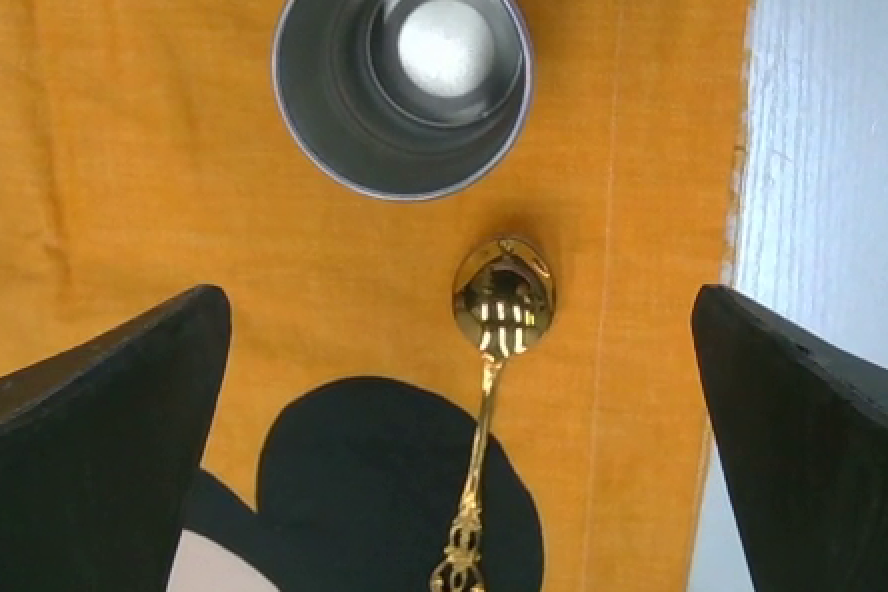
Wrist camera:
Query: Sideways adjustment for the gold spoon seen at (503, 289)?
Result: Right by 1.4 centimeters
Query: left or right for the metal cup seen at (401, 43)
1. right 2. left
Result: 2.
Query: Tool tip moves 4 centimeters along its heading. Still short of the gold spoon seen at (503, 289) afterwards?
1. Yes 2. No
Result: 1.
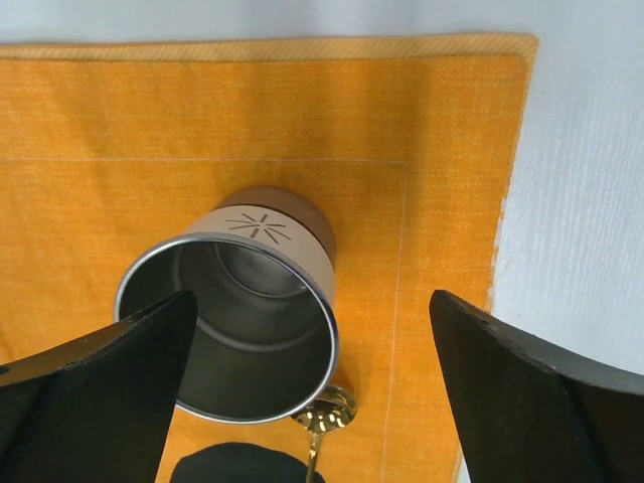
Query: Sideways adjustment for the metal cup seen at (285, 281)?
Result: Left by 1.6 centimeters
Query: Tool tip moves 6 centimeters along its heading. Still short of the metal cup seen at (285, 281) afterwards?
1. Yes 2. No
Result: 2.
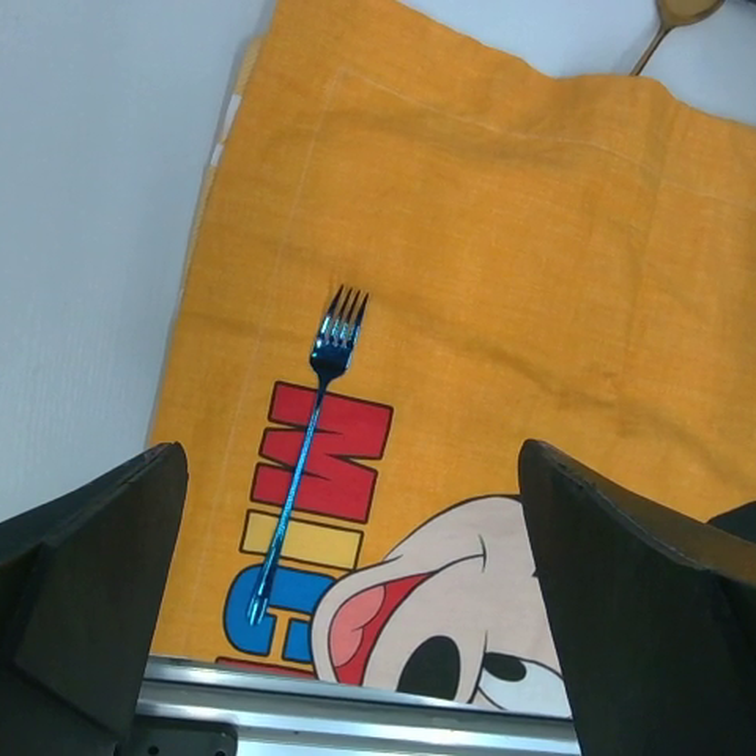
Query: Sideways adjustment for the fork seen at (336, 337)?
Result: Left by 0.9 centimeters
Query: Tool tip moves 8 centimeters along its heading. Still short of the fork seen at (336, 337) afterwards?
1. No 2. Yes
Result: 2.
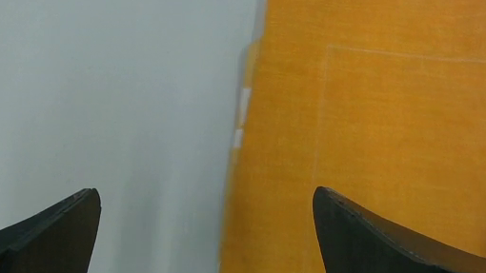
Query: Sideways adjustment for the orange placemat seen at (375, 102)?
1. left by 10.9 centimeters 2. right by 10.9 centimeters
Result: 2.
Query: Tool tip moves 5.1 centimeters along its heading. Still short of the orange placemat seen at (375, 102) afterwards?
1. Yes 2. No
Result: 1.
